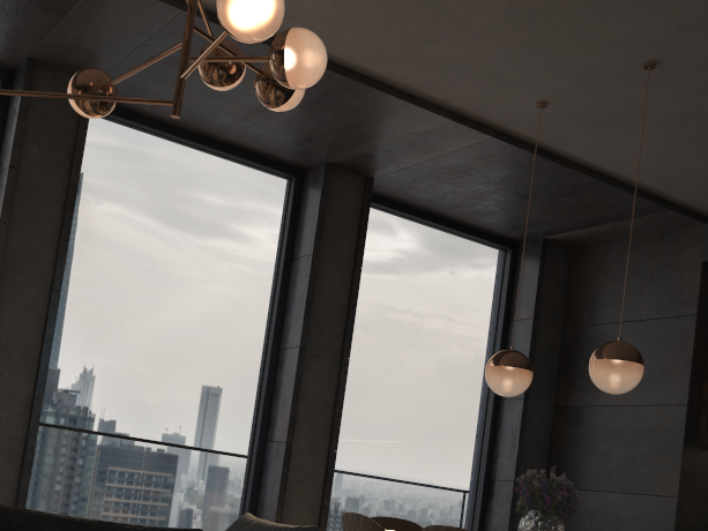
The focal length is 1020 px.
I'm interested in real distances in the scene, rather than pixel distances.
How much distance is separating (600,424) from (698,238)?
141 cm

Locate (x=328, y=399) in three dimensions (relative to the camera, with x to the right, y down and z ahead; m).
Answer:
(-0.16, 0.86, 6.46)

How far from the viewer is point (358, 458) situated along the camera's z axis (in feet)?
22.5

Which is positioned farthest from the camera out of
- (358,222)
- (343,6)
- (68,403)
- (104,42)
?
(358,222)

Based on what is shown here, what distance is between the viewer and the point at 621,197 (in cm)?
656

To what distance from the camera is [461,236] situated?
7.58 meters

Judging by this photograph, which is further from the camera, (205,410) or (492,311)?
(492,311)

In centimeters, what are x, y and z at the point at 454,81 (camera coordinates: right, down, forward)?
(51, -92, 536)

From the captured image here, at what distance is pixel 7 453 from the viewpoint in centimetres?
530

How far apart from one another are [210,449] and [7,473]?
1353 mm

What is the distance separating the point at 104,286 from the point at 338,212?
1.59 meters

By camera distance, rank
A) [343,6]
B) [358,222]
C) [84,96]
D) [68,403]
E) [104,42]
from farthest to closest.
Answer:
[358,222] → [68,403] → [104,42] → [343,6] → [84,96]

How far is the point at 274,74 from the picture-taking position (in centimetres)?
339

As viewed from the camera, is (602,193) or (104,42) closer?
(104,42)

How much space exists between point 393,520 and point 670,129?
2.57 m

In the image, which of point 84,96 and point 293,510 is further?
point 293,510

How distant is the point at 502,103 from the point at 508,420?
275 centimetres

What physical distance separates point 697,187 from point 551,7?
230 centimetres

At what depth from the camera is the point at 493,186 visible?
21.9 feet

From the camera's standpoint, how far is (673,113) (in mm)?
5385

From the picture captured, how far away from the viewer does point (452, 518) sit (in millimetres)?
7227

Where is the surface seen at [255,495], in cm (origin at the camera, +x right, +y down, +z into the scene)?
(-62, 145, 633)

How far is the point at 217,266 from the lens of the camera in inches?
254
